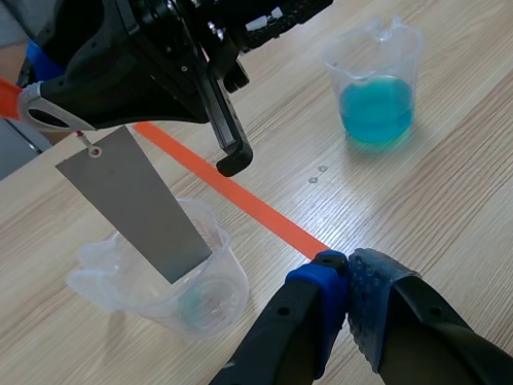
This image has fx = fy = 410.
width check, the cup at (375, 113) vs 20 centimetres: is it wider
no
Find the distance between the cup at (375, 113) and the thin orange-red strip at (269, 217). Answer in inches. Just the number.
5.7
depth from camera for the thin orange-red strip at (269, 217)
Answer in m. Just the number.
0.396
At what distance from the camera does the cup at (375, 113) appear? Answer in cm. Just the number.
39.2
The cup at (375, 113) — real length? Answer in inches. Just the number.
4.5
